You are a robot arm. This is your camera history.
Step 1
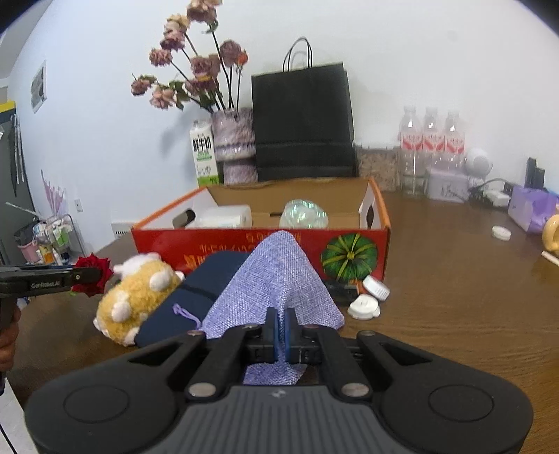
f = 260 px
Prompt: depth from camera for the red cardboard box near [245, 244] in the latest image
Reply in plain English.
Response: That's 11.1 in.

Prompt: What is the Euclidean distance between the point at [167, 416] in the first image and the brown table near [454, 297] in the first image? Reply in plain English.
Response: Close to 11.4 in.

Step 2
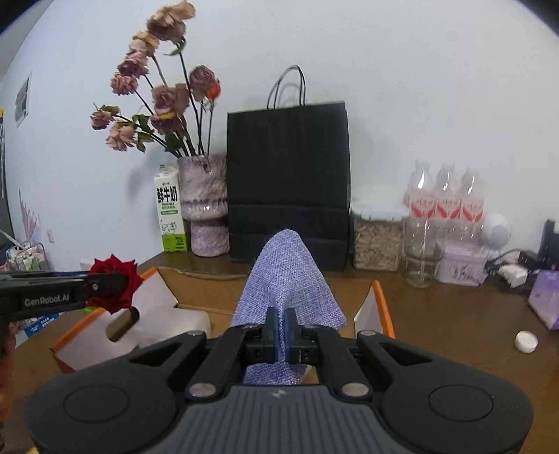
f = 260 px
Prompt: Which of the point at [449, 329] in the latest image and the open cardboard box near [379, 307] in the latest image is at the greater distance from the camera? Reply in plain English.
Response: The point at [449, 329] in the latest image is the more distant one.

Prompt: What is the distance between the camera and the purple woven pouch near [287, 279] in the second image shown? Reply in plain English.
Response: 6.3 in or so.

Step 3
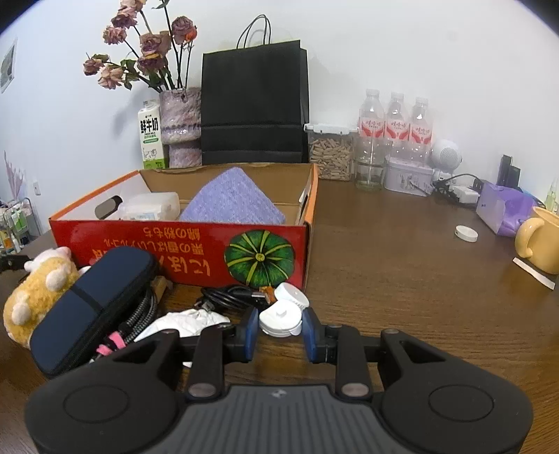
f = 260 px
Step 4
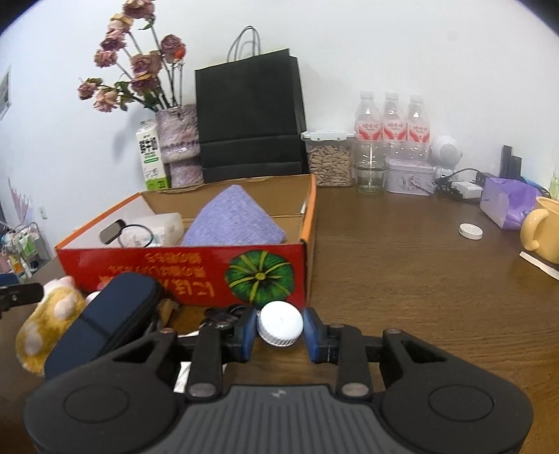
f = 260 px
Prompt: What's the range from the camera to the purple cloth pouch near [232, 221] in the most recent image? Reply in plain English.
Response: Depth: 11.8 in.

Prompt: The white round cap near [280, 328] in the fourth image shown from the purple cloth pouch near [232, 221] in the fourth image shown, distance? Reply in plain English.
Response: 7.6 in

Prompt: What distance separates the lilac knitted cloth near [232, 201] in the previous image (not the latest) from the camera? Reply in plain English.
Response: Roughly 11.5 in.

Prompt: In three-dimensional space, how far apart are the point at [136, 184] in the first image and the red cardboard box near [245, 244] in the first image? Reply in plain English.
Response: Approximately 40.4 in.

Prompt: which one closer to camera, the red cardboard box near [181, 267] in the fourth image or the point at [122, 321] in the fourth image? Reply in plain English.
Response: It's the point at [122, 321] in the fourth image.

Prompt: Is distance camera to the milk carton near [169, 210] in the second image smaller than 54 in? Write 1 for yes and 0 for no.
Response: 1

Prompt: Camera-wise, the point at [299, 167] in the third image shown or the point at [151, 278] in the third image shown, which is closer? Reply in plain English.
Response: The point at [151, 278] in the third image shown is closer to the camera.

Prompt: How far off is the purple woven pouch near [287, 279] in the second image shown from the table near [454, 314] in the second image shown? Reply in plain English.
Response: Looks like 13.2 in.

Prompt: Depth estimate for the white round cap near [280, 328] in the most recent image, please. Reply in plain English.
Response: About 5.1 in.

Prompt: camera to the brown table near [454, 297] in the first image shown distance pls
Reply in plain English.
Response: Roughly 9.3 in from the viewpoint.

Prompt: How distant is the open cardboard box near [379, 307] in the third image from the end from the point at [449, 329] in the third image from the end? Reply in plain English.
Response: My estimate is 6.0 in.

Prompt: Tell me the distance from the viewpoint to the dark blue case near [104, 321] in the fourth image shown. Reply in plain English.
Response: About 6.6 in.

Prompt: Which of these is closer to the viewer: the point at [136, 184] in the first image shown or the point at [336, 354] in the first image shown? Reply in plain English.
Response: The point at [336, 354] in the first image shown is closer to the camera.

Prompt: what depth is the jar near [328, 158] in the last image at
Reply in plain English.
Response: About 21.4 in from the camera.

